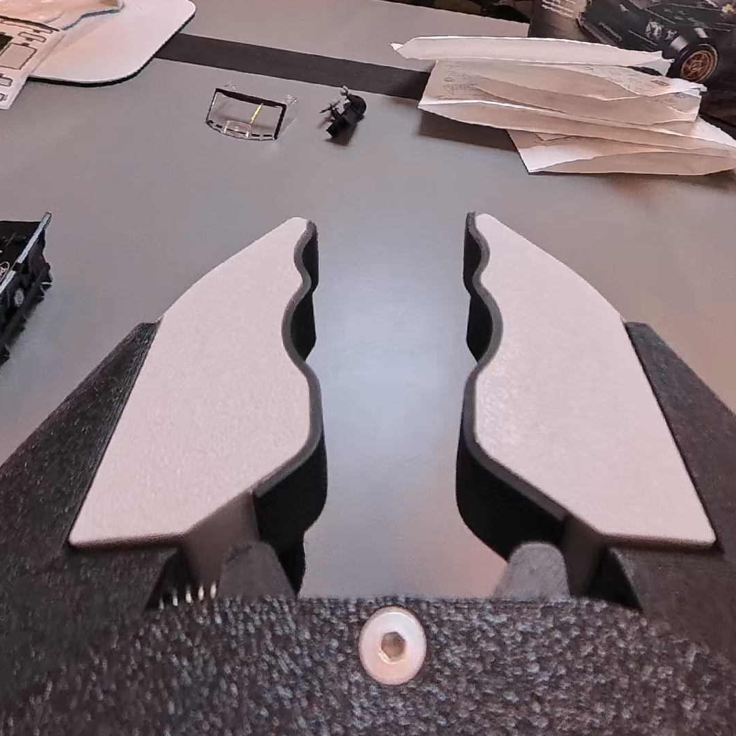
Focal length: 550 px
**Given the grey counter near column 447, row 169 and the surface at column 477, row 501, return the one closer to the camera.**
the surface at column 477, row 501

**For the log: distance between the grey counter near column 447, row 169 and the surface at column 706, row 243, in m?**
0.149 metres

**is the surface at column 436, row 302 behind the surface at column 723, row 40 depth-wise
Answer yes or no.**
no

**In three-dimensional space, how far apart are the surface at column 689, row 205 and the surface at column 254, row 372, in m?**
0.317 metres

